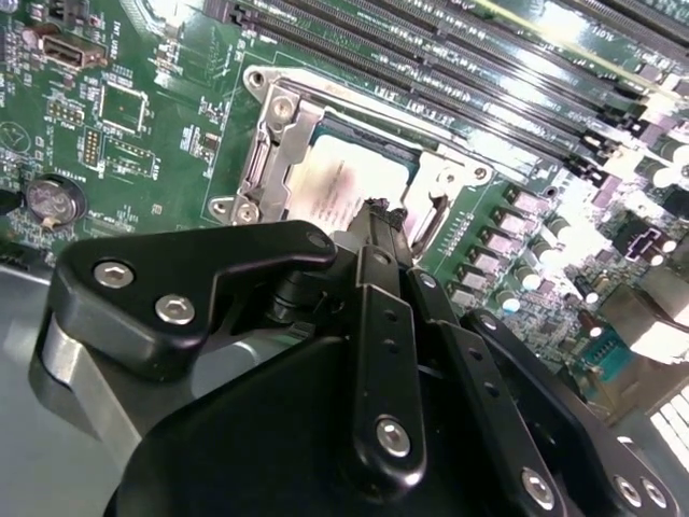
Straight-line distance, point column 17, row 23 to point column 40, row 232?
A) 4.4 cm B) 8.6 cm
B) 8.6 cm
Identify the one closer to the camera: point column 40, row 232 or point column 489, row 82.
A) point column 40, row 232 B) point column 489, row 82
B) point column 489, row 82
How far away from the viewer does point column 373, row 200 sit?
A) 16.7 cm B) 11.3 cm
A) 16.7 cm
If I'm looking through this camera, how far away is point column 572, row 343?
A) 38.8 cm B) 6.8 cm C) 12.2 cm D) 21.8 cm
D) 21.8 cm
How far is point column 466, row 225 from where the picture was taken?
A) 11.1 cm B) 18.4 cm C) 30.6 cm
B) 18.4 cm
